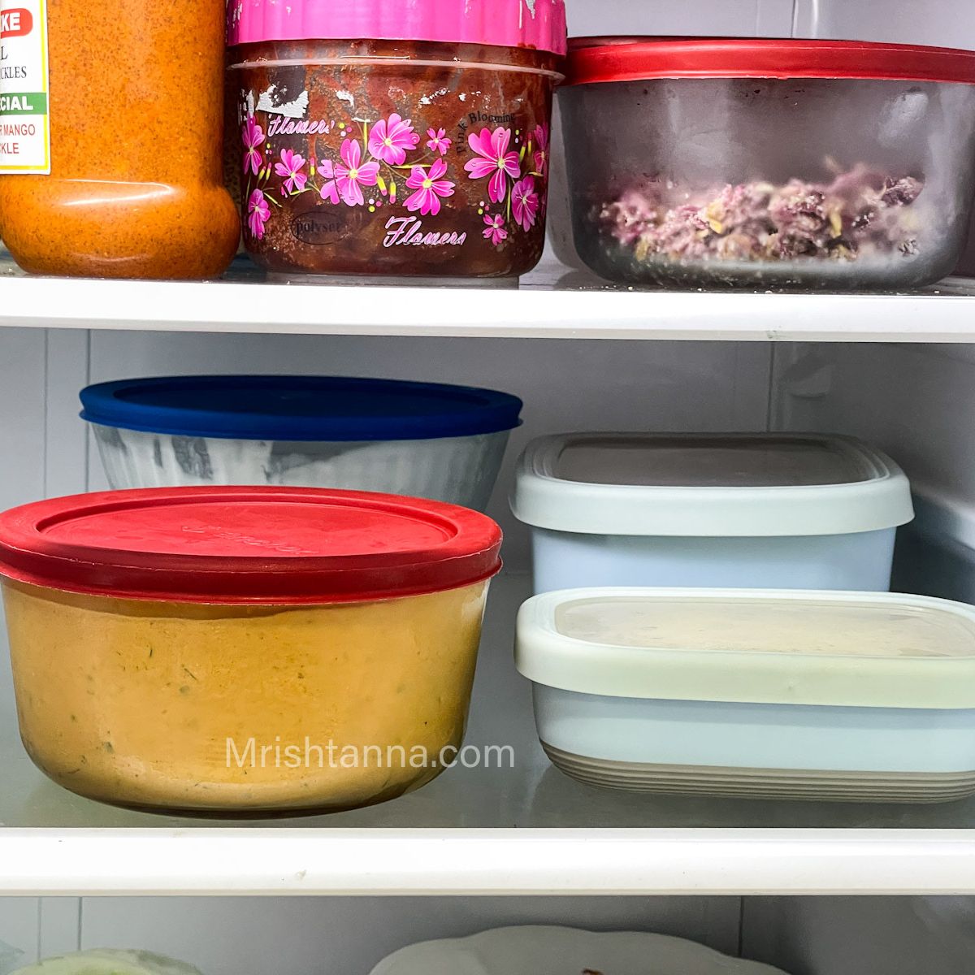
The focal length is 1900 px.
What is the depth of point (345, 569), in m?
0.63
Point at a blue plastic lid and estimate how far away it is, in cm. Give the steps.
Pixel: (299, 406)
Opposite edges: (81, 399), (517, 410)
Apparent size = sqrt((517 - 81)^2 + (410 - 399)^2) = 436 px
True size: about 18.6 cm
Distance from the camera = focal length * true size / apparent size = 1900 * 18.6 / 436 = 81.1 cm
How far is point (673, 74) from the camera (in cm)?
68.2
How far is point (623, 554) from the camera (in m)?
0.75
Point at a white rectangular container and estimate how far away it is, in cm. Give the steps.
Pixel: (711, 512)
Opposite edges: (512, 506), (912, 515)
Apparent size = sqrt((912 - 512)^2 + (515 - 506)^2) = 400 px
True size: about 15.9 cm
Distance from the camera = focal length * true size / apparent size = 1900 * 15.9 / 400 = 75.5 cm
